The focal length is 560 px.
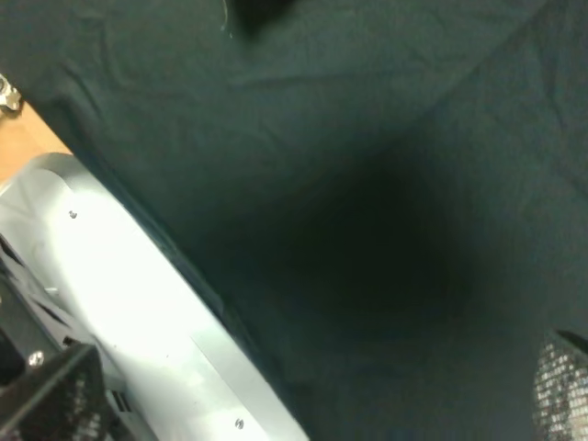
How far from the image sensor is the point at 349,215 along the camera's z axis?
0.389 m

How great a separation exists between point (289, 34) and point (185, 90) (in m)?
0.087

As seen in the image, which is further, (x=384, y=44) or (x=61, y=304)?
(x=61, y=304)

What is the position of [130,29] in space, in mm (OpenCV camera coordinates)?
(-124, -144, 425)

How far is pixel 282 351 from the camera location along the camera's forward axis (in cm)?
38.9

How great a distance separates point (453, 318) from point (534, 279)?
0.056 m

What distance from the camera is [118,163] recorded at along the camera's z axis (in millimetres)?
421

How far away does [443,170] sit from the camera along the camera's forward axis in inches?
14.96

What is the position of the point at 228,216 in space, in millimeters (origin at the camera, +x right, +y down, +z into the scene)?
(-49, -3, 405)

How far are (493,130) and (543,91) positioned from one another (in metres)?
0.040

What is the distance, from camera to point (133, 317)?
1.946 feet

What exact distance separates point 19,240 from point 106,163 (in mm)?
259

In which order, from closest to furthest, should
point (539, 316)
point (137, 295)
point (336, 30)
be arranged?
point (539, 316)
point (336, 30)
point (137, 295)

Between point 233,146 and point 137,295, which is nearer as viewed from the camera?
point 233,146

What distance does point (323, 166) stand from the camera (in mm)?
395

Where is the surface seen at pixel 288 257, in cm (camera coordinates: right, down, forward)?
(-0.5, 2.6, 39.4)

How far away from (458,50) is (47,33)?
309 mm

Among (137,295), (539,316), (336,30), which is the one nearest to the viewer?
(539,316)

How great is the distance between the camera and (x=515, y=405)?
0.358 m

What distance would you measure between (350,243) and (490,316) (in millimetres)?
102

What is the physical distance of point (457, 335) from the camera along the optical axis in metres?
0.368

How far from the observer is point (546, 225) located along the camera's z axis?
36.4cm

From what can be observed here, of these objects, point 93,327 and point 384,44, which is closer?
point 384,44
